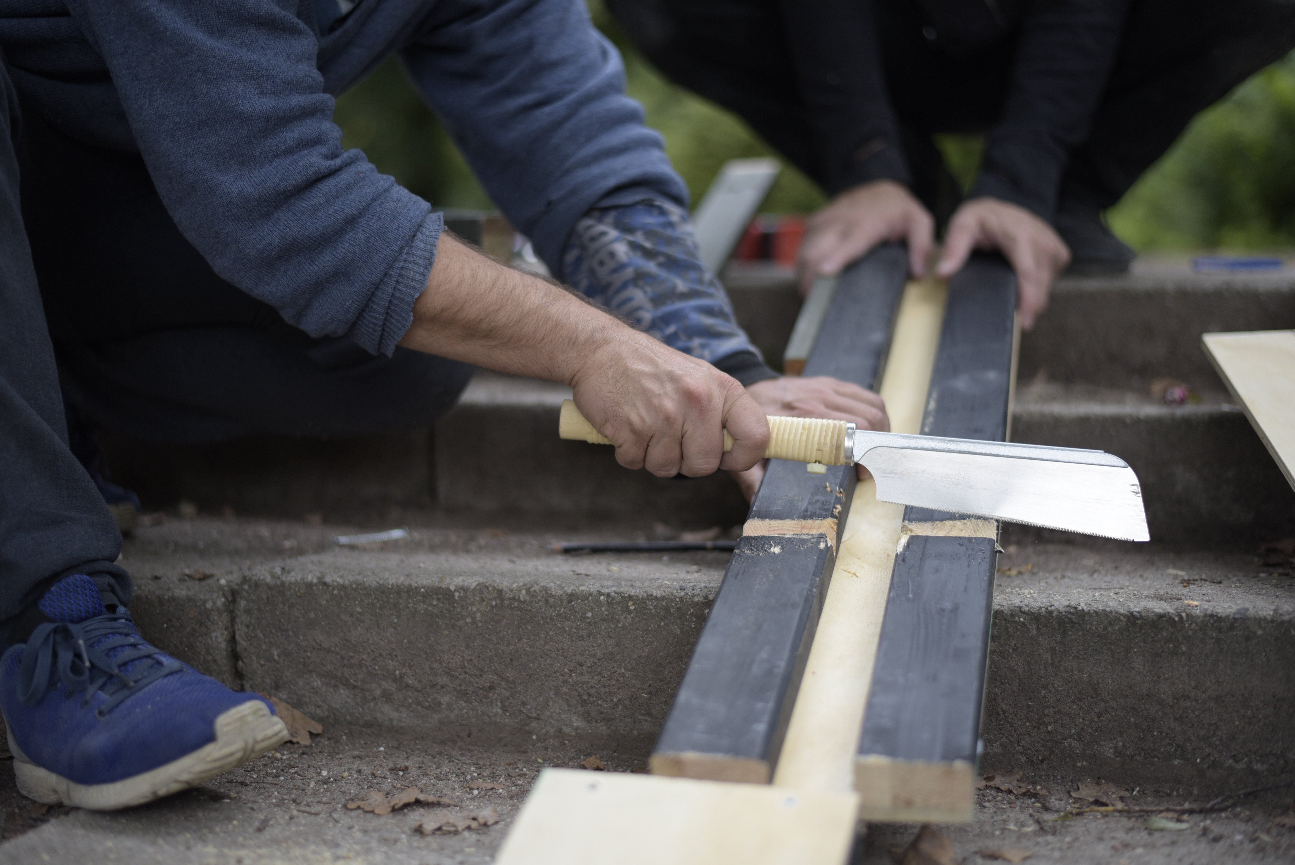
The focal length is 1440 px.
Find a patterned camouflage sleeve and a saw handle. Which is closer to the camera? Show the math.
Patterned camouflage sleeve: pixel (661, 284), depth ≈ 113.4 cm
Saw handle: pixel (781, 437), depth ≈ 96.2 cm
Depths: 96.2 < 113.4
Closer to the camera: saw handle
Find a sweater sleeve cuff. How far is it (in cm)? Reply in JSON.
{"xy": [399, 291], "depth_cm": 93.4}
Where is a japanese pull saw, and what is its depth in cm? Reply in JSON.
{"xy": [957, 473], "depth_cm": 94.0}
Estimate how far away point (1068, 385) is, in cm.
145.1
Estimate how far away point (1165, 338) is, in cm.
143.7
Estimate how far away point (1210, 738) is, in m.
0.94
